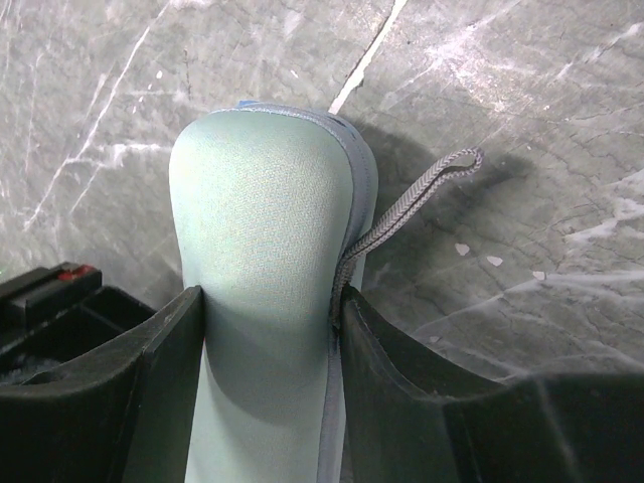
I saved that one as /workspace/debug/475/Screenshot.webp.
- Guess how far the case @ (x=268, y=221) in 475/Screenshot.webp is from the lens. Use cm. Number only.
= 12.0
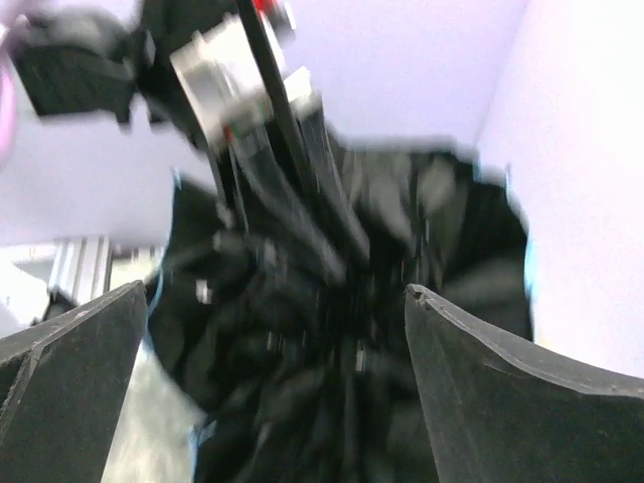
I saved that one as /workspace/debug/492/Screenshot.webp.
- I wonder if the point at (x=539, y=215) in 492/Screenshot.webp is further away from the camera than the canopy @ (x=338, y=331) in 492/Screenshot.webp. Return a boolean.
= True
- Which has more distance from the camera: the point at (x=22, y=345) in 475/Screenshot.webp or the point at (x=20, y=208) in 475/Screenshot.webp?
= point at (x=20, y=208) in 475/Screenshot.webp
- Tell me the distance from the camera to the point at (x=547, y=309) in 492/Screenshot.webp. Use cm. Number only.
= 75.7
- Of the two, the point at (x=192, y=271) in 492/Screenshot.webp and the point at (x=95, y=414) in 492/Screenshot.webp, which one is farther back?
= point at (x=192, y=271) in 492/Screenshot.webp
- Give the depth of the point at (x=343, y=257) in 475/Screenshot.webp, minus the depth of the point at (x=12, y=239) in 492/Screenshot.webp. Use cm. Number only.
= -60.8
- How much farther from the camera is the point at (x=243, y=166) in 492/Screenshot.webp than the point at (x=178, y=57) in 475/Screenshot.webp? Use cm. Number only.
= 4.7
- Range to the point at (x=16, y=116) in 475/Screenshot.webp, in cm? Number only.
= 32.2
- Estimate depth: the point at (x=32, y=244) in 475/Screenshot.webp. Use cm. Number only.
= 34.7
